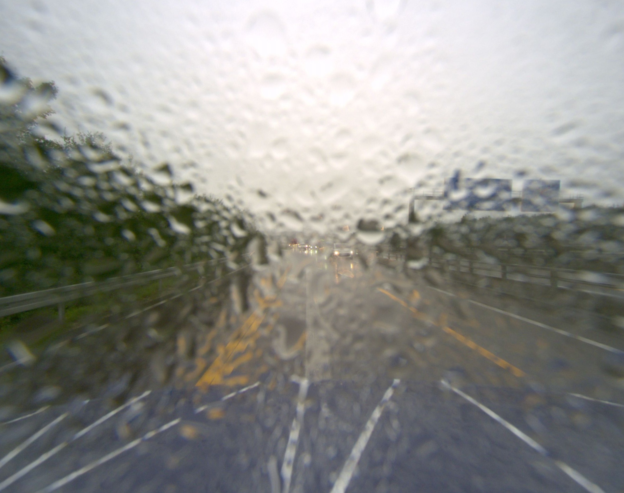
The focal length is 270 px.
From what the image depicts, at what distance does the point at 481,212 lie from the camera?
1399 inches

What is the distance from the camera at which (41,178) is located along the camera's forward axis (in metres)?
9.29

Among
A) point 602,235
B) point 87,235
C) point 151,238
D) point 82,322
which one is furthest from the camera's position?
point 602,235

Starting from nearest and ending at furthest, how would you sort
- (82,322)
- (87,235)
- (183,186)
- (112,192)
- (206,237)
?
(82,322), (87,235), (112,192), (183,186), (206,237)

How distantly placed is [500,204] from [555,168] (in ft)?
24.5

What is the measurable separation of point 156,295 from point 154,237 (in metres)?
9.99

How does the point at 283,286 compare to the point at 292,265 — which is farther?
the point at 292,265

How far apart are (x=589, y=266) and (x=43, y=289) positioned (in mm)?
21956

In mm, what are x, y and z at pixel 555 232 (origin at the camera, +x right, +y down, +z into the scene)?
(38057, -2121, 42268)

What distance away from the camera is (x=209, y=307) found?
23.7ft

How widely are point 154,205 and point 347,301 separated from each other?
13.9 metres

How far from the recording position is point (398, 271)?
15679 millimetres

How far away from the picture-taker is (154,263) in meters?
14.5

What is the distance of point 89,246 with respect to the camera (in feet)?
33.3

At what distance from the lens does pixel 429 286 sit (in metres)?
11.8

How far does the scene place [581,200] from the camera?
36462mm

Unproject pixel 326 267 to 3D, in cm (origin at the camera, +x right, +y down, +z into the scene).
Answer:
(103, 154, 1927)

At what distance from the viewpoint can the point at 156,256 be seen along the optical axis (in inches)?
619

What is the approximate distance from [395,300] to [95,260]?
1247 cm

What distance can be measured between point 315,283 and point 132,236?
31.3ft

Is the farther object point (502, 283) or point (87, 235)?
point (87, 235)

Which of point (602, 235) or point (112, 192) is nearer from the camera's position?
point (112, 192)

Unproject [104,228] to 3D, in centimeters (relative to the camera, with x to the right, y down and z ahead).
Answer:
(-904, -77, 1139)
